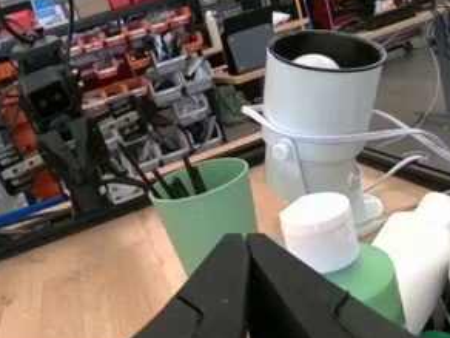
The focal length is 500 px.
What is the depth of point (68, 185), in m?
0.76
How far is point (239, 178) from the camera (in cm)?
39.0
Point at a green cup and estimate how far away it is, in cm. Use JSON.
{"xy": [213, 213], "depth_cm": 38.9}
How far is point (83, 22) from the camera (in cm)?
215.3
